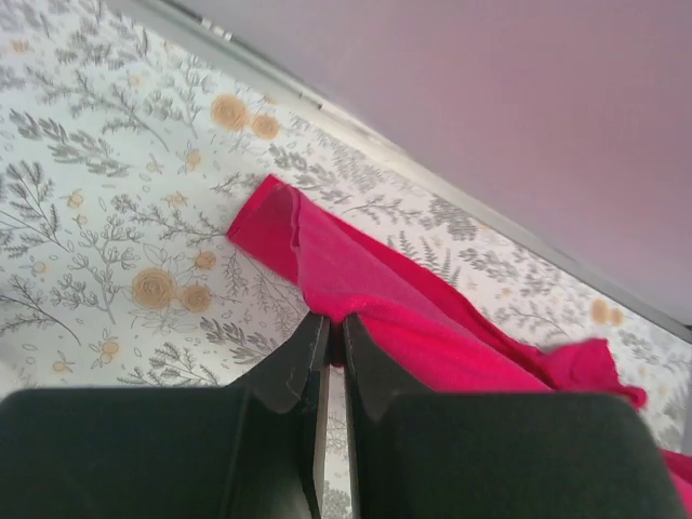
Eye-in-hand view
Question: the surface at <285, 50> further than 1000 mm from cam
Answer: No.

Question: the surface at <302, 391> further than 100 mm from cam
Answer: No.

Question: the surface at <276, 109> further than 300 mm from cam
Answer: Yes.

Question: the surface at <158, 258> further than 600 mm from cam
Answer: No.

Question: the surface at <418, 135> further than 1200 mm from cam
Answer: No.

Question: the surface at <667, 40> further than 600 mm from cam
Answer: No.

